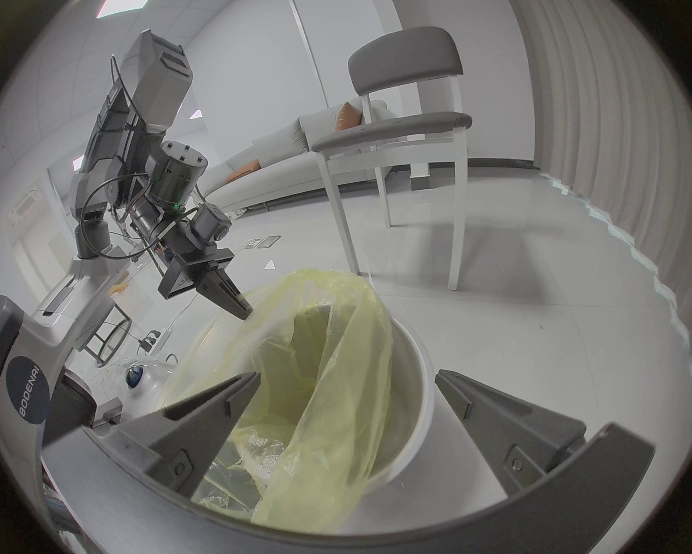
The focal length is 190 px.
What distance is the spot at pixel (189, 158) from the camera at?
It's about 14.2 cm away.

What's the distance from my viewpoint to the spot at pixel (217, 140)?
Depth: 211.3 cm.

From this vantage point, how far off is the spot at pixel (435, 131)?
Approximately 28.5 cm.

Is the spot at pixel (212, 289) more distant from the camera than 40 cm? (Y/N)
N

